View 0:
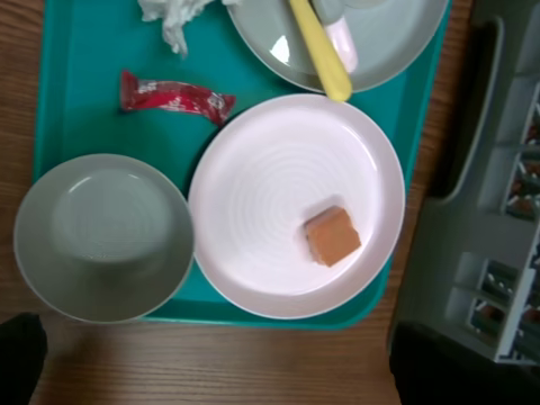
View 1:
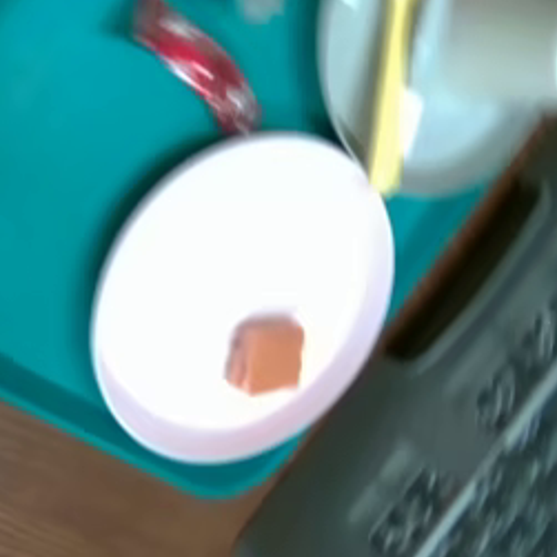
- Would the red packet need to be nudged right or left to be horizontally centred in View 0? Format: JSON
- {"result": "right"}
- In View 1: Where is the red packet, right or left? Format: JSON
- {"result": "left"}
